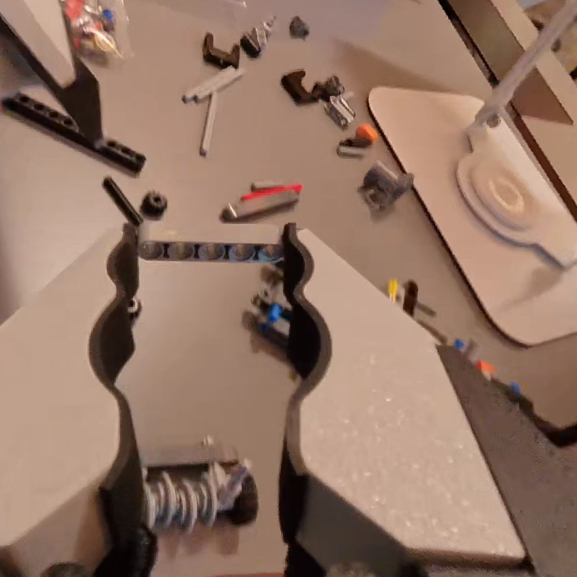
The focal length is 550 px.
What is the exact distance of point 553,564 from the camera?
0.067 meters

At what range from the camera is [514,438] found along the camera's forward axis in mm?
82

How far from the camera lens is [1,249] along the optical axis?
22.5cm

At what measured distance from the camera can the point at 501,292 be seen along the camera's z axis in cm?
39.7

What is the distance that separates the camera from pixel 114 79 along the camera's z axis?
311mm

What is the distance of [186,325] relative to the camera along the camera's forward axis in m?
0.257

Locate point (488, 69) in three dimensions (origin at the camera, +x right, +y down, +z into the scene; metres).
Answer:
(0.197, -0.225, 0.595)

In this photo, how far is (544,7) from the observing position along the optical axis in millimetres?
3294

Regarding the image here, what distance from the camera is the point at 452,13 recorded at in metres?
0.623

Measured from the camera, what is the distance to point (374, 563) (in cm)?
6.8

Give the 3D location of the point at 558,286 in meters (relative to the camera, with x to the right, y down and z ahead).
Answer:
(0.193, -0.002, 0.437)

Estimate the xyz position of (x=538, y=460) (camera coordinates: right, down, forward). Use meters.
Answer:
(0.032, 0.023, 0.079)
